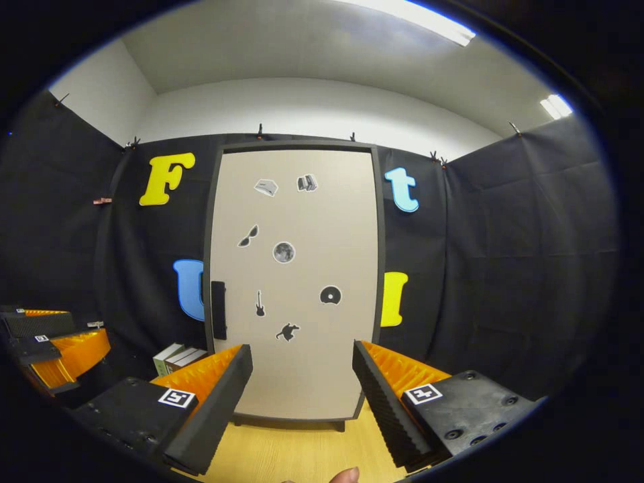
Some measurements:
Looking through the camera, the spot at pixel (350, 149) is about 49 cm away.
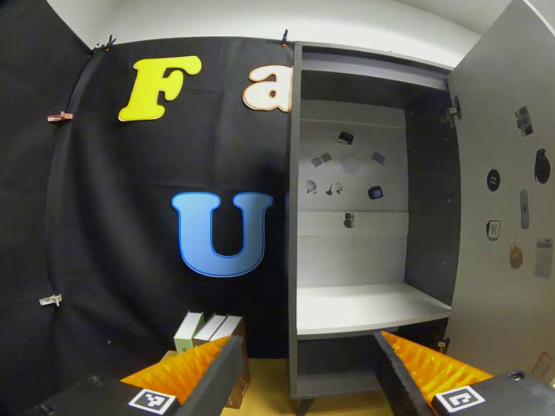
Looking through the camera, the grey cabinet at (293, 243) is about 43 cm away.
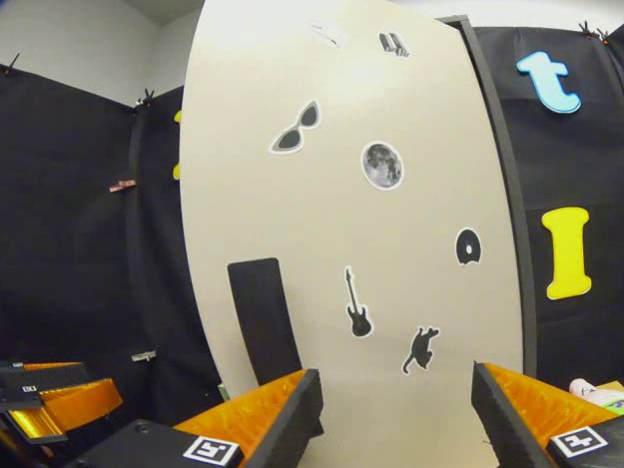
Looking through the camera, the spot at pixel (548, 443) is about 6 cm away.
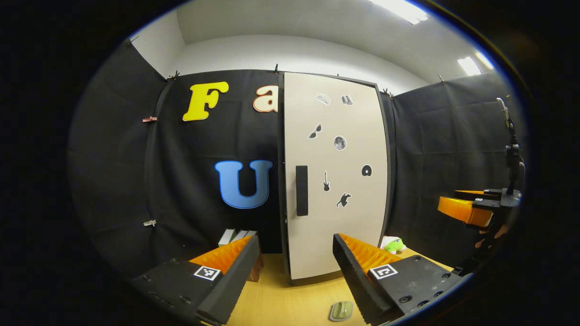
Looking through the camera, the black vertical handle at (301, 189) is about 38 cm away.
